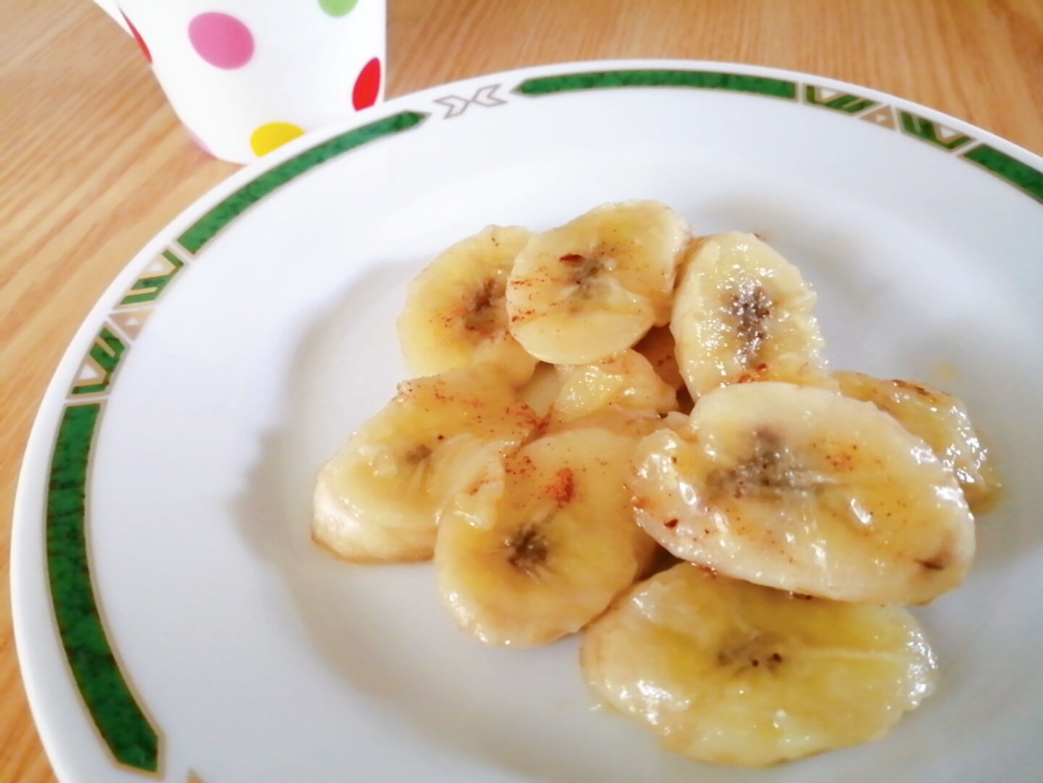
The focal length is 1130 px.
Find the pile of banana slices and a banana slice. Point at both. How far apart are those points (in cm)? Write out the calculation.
Pile of banana slices: at (666, 483), depth: about 16.6 cm
Banana slice: at (755, 666), depth: about 16.0 cm
Difference in the image plane: about 2.8 cm
Depth difference = 16.6 - 16.0 = 0.6 cm
Straight-line distance = sqrt(difference in the image plane^2 + depth difference^2) = sqrt(2.8^2 + 0.6^2) = 2.9 cm
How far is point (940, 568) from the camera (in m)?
0.16
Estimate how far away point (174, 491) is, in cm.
18.0
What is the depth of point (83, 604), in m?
0.16
